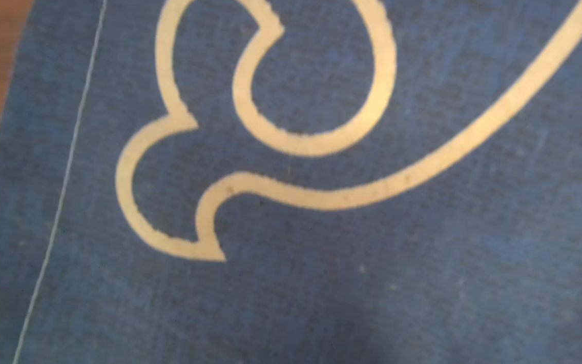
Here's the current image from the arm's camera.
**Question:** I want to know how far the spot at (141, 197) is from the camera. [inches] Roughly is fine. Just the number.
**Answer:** 4

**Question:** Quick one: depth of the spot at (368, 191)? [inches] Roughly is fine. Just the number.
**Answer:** 3

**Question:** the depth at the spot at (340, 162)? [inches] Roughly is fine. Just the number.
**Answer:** 3

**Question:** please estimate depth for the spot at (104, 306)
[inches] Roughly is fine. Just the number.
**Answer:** 4

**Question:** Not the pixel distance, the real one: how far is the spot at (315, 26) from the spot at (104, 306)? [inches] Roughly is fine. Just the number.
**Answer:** 4

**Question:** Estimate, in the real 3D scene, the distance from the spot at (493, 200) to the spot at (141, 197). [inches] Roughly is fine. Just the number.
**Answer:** 4

